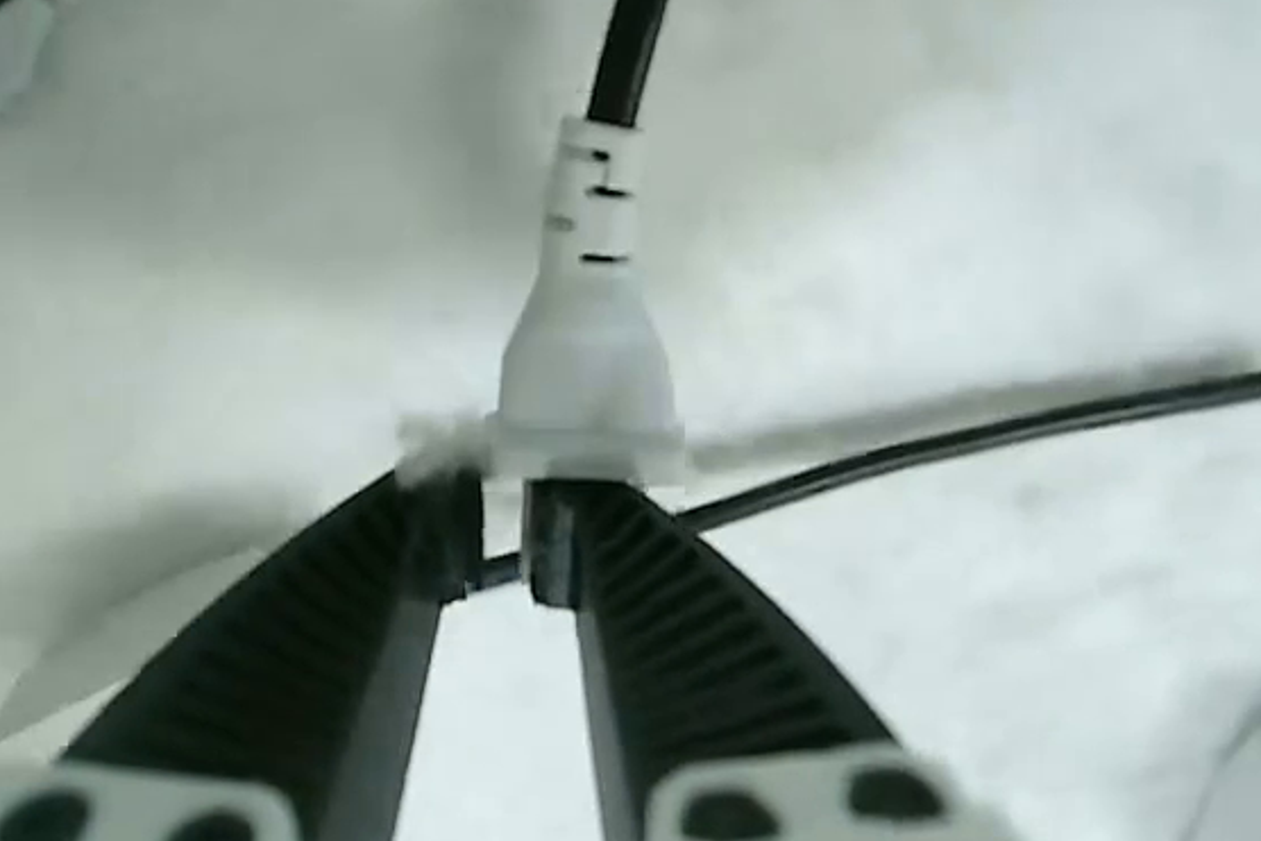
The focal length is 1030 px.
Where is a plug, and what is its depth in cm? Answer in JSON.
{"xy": [588, 402], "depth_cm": 12.3}
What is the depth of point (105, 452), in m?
0.156
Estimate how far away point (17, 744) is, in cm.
17.9
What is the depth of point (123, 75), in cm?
13.0
